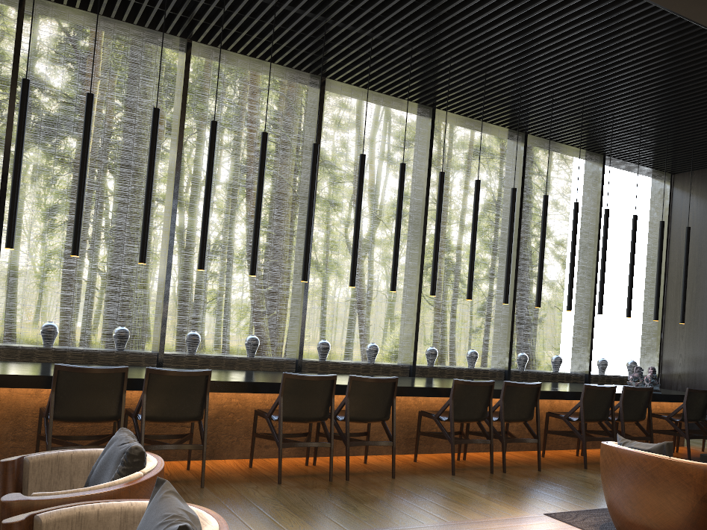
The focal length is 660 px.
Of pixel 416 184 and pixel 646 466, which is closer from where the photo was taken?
pixel 646 466

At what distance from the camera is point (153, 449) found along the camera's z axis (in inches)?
177

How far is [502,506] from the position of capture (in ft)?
15.4

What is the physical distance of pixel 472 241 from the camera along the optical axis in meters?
6.91

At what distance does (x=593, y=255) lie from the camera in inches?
374

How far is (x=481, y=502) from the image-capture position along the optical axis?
478 centimetres

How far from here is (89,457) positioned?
2.88 meters

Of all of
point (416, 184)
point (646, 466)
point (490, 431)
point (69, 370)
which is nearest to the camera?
point (646, 466)

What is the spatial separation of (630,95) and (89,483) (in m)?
6.77

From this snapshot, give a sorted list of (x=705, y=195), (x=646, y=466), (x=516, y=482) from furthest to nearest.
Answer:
(x=705, y=195), (x=516, y=482), (x=646, y=466)

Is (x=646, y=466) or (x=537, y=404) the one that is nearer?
(x=646, y=466)

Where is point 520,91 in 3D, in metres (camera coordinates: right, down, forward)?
(1.82, -1.89, 7.32)

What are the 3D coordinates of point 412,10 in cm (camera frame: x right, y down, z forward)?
(50, -216, 575)

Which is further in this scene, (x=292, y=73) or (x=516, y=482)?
(x=292, y=73)

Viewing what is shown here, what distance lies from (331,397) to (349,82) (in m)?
3.93

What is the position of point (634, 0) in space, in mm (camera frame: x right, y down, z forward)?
(2231, -2098, 5363)

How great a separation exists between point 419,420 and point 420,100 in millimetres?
3918

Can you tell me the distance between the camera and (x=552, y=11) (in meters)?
5.57

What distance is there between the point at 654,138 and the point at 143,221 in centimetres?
666

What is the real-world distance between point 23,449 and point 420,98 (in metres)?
5.52

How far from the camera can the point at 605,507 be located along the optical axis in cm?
489

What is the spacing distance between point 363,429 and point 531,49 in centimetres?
393

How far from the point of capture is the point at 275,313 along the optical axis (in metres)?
7.14
